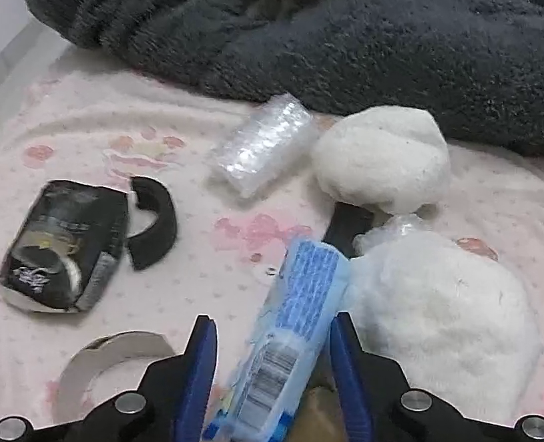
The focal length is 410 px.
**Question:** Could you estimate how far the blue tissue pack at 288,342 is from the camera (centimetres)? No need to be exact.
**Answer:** Looks like 11 centimetres.

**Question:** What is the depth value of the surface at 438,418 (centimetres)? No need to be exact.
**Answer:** The depth is 7 centimetres.

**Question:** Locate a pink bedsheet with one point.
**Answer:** 114,142

